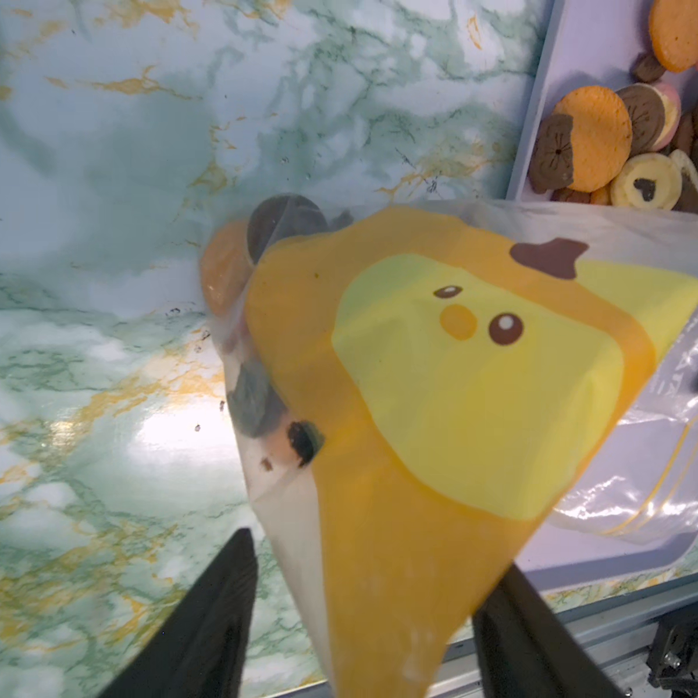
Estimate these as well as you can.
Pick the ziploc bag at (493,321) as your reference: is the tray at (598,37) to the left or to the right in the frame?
Right.
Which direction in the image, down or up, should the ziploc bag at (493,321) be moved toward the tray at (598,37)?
Up.
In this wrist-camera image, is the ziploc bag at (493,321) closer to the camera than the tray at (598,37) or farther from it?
Closer.
